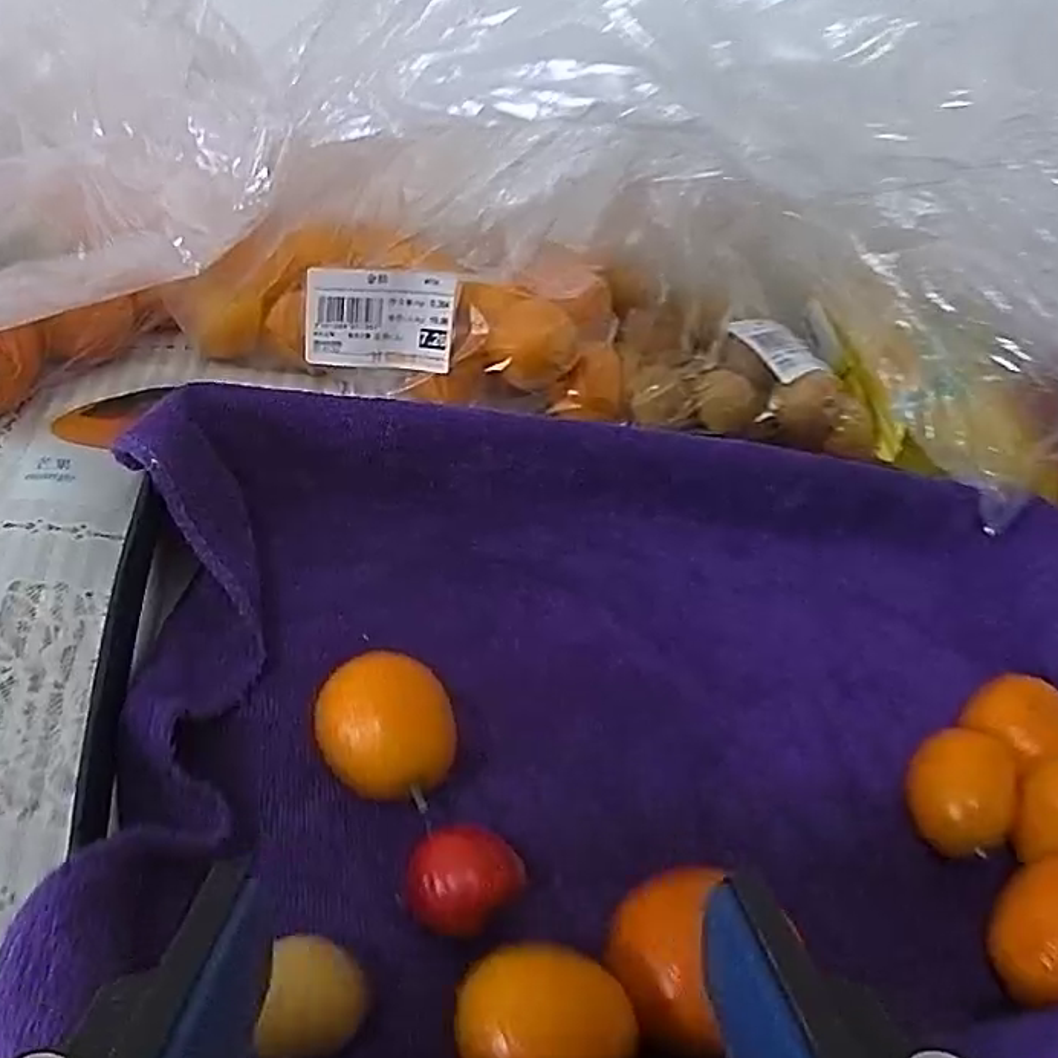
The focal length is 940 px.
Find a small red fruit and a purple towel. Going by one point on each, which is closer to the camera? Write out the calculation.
Small red fruit: pixel (462, 879), depth ≈ 19.0 cm
Purple towel: pixel (658, 571), depth ≈ 29.8 cm
Comparison: 19.0 < 29.8
Closer: small red fruit
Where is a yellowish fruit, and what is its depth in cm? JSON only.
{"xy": [309, 1002], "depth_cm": 16.8}
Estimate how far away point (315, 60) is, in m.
0.210
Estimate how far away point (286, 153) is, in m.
0.207
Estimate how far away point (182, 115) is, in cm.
19.7
